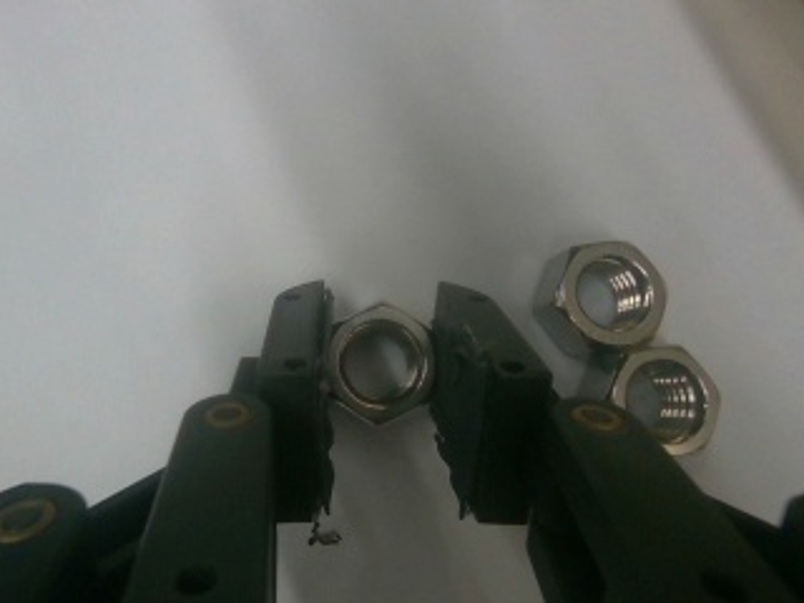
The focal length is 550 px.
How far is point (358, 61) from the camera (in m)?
0.124
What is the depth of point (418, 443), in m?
0.111
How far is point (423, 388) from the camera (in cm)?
9.2
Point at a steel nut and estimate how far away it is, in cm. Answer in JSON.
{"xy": [664, 388], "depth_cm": 10.7}
